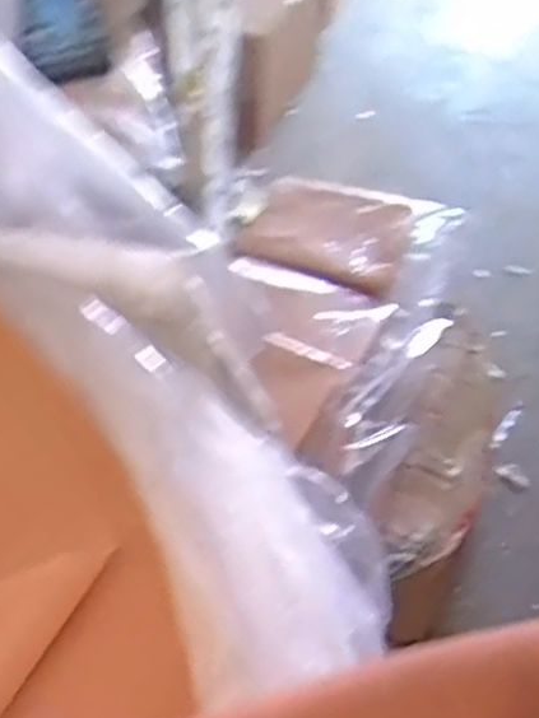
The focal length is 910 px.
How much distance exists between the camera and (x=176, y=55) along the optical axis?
1.269 m

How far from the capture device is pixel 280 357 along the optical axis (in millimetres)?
907

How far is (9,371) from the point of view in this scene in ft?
2.108

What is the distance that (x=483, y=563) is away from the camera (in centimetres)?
113.7

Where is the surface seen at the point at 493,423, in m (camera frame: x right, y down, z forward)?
(0.312, 0.091, 1.268)

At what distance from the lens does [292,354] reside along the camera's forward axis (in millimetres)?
915

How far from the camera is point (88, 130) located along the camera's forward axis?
561 mm

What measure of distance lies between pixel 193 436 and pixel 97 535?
164 millimetres

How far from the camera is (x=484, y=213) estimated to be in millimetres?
1559

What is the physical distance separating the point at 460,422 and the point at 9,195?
2.454 ft

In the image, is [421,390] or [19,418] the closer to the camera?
[19,418]

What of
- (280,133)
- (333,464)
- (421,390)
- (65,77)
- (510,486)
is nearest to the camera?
(65,77)

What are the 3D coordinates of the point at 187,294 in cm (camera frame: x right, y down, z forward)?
(-5.2, -4.0, 58.1)

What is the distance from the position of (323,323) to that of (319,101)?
1.008 meters

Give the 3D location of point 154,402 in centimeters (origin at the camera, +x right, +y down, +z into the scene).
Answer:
(-6.6, 2.6, 52.4)

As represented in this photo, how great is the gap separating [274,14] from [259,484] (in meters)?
1.420

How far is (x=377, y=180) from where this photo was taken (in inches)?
78.99

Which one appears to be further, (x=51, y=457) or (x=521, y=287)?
(x=521, y=287)

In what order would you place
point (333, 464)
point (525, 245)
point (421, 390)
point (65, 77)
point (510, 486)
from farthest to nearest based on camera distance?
1. point (525, 245)
2. point (510, 486)
3. point (421, 390)
4. point (333, 464)
5. point (65, 77)

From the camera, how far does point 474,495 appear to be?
1089 millimetres

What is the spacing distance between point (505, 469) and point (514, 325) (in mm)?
368

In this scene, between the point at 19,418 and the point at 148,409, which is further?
the point at 19,418

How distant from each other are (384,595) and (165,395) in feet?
0.638
